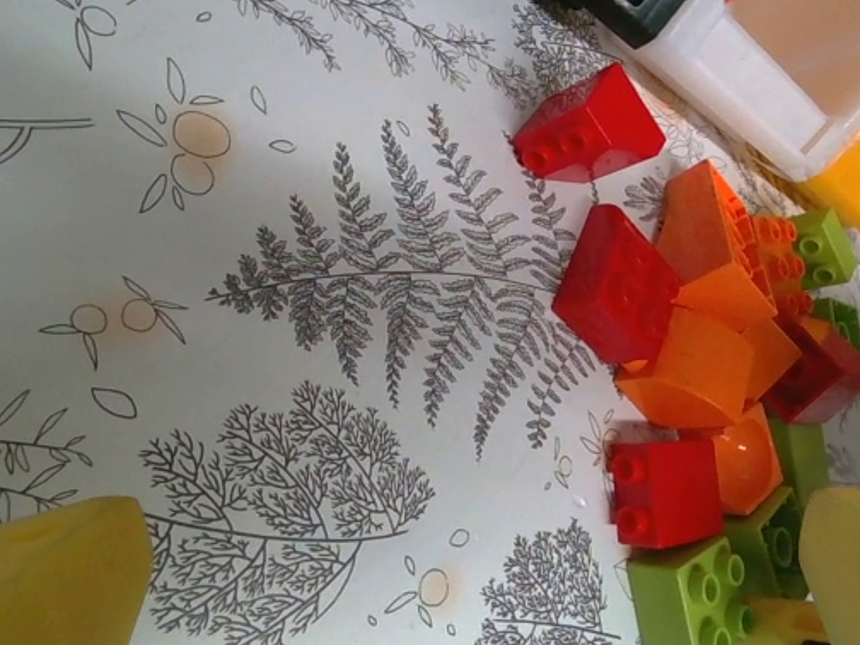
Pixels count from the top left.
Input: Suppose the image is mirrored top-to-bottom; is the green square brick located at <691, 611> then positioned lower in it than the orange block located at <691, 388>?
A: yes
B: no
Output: B: no
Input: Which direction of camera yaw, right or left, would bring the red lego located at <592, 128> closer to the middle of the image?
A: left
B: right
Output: B: right
